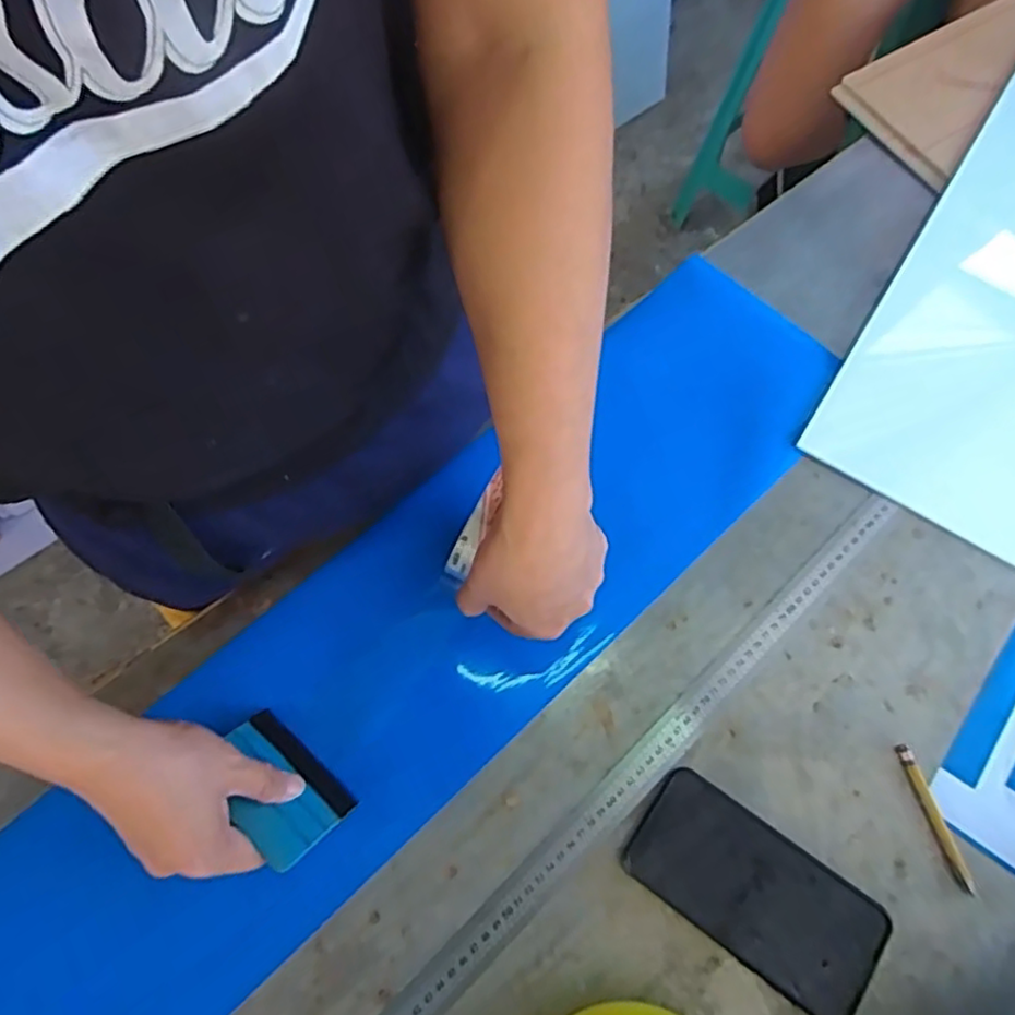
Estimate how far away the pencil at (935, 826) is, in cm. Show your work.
Edge pixels: (899, 744), (973, 895)
Actual size parallel to the image plane: about 11.6 cm
Size in pixels = sqrt((973 - 899)^2 + (895 - 744)^2) = 168 px
Focal length: about 710 px
Depth = focal length * actual size / size in pixels = 710 * 11.6 / 168 = 49.0 cm
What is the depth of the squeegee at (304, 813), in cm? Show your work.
Edge pixels: (226, 735), (323, 839)
Actual size parallel to the image plane: about 9.7 cm
Size in pixels = sqrt((323 - 226)^2 + (839 - 735)^2) = 142 px
Depth = focal length * actual size / size in pixels = 710 * 9.7 / 142 = 48.5 cm
